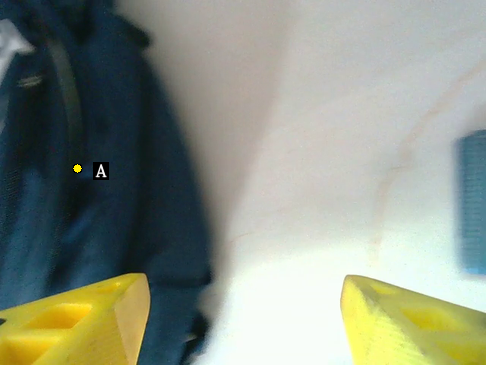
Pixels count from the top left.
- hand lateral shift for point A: left: 4.3 inches
